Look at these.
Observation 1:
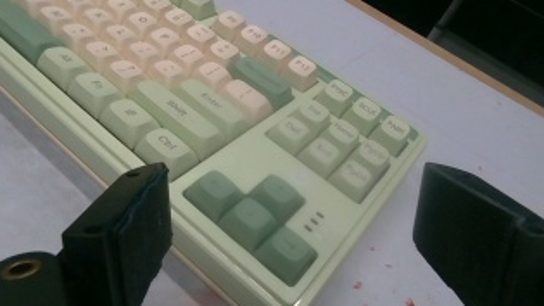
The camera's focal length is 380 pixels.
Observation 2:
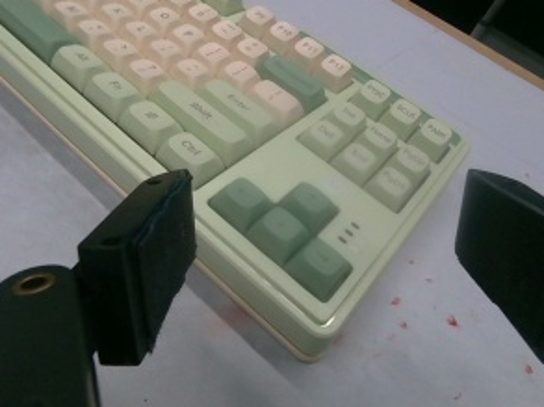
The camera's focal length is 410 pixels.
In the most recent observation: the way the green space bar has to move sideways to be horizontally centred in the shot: right.
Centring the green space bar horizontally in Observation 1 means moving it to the right.
